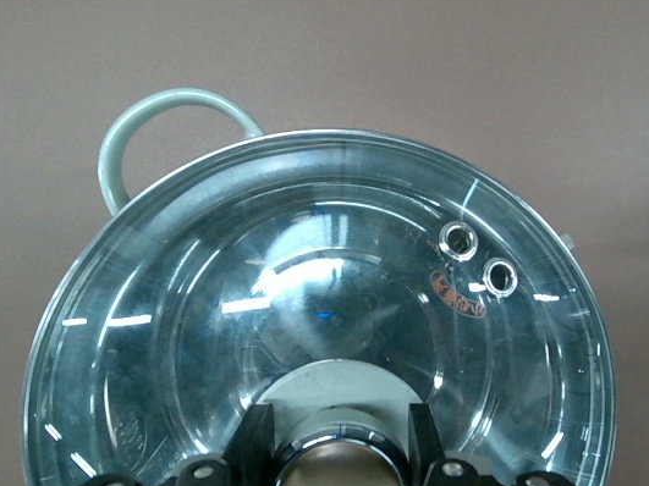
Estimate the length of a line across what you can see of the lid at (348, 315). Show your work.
Actual size ~ 22.8 cm
Edges: (42, 321), (598, 311)
Size in the image = sqrt((598 - 42)**2 + (321 - 311)**2) = 556 px
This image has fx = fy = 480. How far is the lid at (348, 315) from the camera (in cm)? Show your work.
Distance = focal length * actual size / size in the image = 480 * 22.8 / 556 = 19.7 cm
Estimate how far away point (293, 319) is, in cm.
22.8
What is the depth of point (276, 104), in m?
0.316
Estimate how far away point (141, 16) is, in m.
0.306
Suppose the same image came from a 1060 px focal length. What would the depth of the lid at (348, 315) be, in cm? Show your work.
Distance = focal length * actual size / size in the image = 1060 * 22.8 / 556 = 43.5 cm
